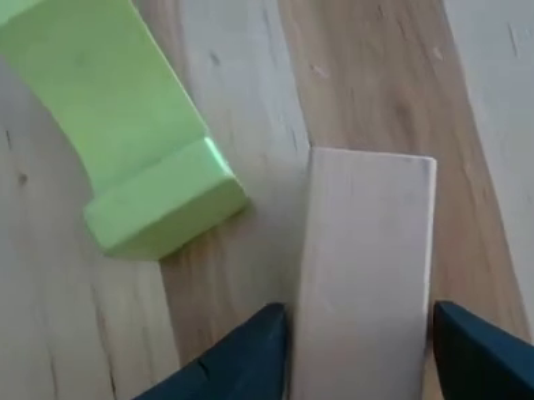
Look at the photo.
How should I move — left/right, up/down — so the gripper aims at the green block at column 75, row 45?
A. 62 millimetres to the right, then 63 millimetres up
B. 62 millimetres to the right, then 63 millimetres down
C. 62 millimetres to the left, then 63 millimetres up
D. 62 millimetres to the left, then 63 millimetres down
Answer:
C.
